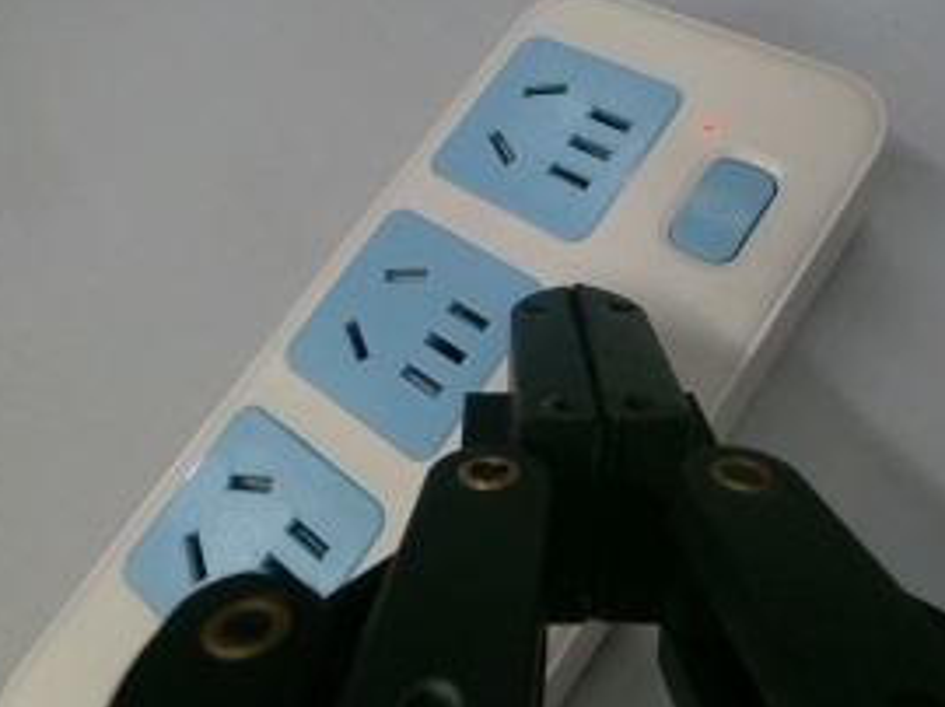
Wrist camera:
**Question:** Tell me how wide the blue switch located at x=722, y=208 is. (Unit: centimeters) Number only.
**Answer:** 1

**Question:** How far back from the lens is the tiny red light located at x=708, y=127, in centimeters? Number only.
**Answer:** 13

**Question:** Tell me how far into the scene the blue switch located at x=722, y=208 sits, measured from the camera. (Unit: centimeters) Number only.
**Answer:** 12

